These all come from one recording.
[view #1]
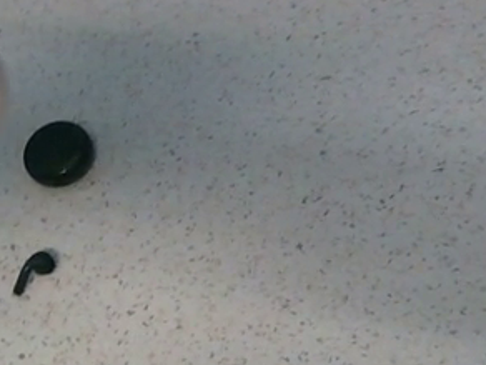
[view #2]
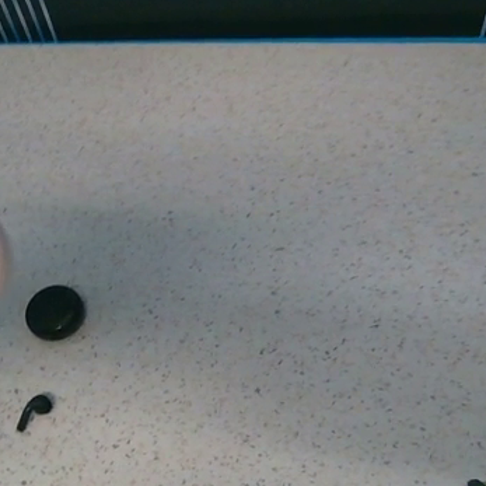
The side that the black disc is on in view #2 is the left.
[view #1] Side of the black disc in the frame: left.
